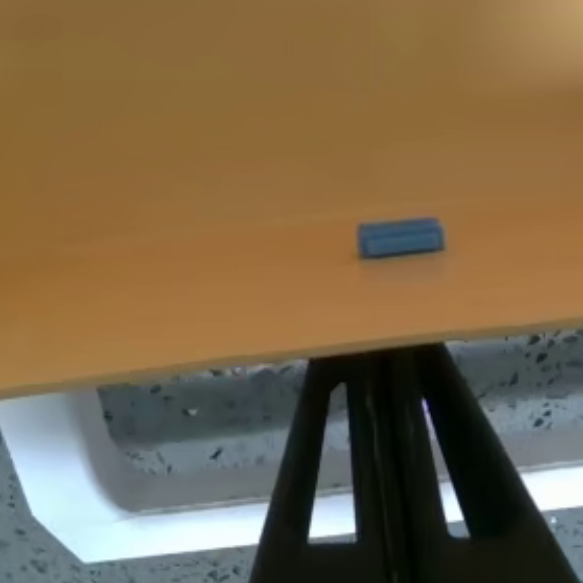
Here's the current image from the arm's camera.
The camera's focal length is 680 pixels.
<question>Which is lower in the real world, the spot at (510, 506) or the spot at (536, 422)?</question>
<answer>the spot at (536, 422)</answer>
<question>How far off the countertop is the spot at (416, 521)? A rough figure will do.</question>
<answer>8 centimeters</answer>
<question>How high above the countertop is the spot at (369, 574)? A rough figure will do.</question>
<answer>9 centimeters</answer>
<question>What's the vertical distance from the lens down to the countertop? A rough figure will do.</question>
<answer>15 centimeters</answer>
